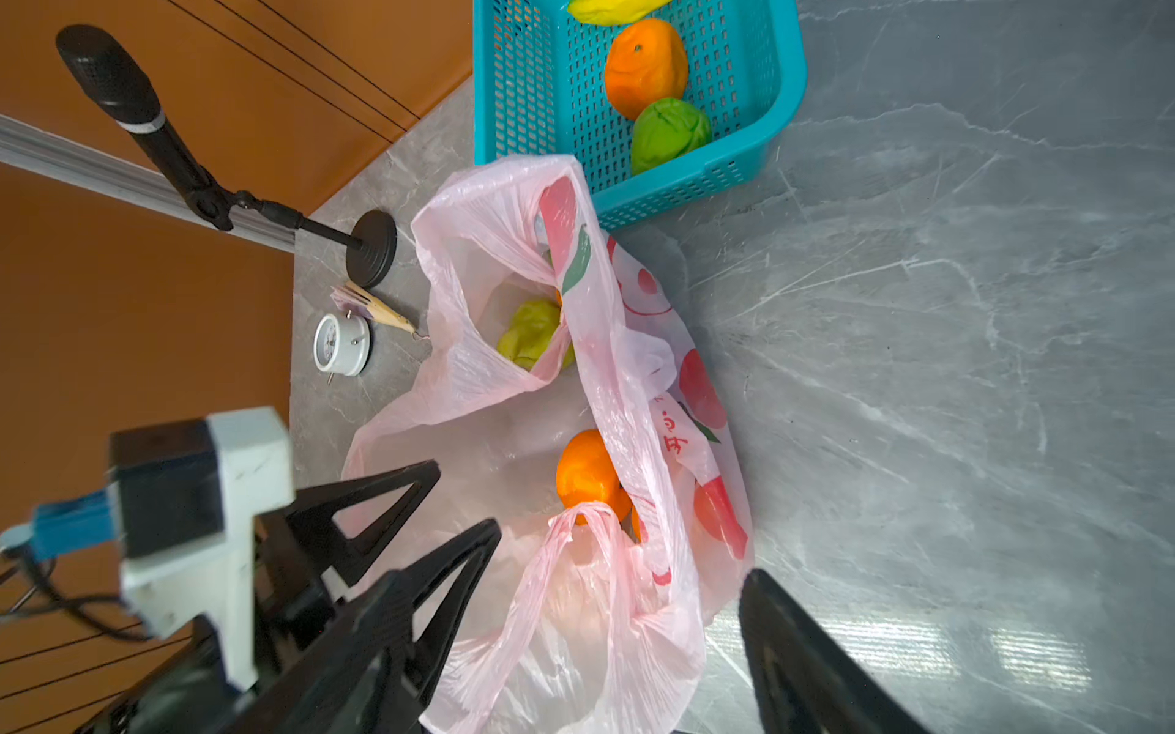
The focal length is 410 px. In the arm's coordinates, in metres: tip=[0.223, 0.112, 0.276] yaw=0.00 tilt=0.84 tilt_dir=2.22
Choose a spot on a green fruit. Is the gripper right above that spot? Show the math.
Green fruit: pixel (667, 133)
Going straight down, the gripper lands at: (765, 478)
Error right in the image ≈ -0.039 m
Error up in the image ≈ 0.246 m
Image right, in the arm's axes = (cos(yaw), sin(yaw)) = (cos(0.00), sin(0.00)) = (1.000, 0.000)
Image up, in the arm's axes = (-sin(yaw), cos(yaw)) = (0.000, 1.000)
Move = error right * image right + error up * image up = -0.039 * (1.000, 0.000) + 0.246 * (0.000, 1.000) = (-0.039, 0.246) m
Goal = tip + move = (0.223, 0.112) + (-0.039, 0.246) = (0.184, 0.358) m
Length of the move = sqrt((-0.039)^2 + 0.246^2) = 0.249 m
Lined up (within 0.02 m)? 0.249 >= 0.02, so no
